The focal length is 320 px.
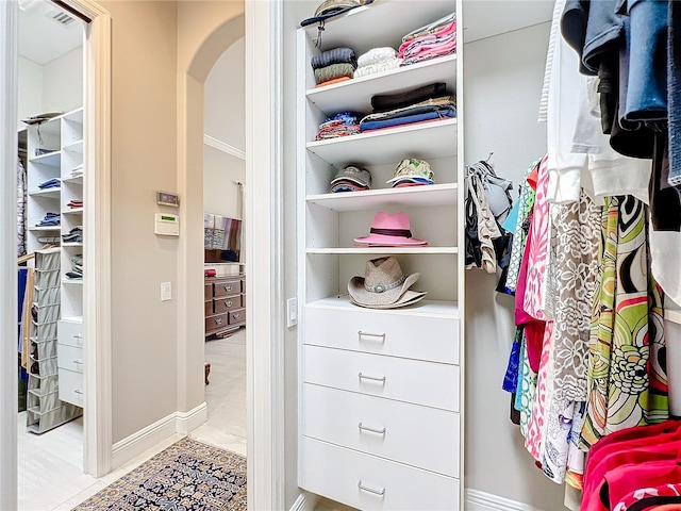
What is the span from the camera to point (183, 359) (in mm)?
2191

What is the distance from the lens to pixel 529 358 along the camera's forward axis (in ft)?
3.70

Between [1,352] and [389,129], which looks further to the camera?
[389,129]

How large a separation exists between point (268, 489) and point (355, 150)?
4.82ft

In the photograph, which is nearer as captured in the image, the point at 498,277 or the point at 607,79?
the point at 607,79

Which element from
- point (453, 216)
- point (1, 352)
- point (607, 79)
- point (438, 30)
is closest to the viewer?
point (607, 79)

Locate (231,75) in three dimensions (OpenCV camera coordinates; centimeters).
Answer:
(-125, -206, 365)

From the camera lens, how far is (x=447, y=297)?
1529 mm

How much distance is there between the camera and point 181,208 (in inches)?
86.8

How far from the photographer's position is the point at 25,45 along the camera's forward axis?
2.66 meters

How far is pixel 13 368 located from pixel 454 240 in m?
1.55

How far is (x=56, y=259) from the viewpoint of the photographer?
2.20 m

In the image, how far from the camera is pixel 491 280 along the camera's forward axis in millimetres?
1445

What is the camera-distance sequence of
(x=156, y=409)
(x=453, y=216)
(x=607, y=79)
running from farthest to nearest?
(x=156, y=409) → (x=453, y=216) → (x=607, y=79)

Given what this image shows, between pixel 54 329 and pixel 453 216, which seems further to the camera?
pixel 54 329

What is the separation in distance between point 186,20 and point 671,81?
264cm

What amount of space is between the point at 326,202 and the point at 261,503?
1280mm

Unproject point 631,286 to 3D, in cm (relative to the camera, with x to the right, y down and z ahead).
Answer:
(66, 7, 72)

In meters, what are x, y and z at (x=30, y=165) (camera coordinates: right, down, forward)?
(-2.39, -0.69, 2.46)

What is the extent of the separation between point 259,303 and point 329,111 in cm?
100

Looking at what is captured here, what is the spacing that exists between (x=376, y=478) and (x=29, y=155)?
3242 millimetres

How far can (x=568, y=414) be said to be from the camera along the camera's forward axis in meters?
0.88

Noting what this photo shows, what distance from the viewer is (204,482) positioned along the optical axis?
1.68 meters
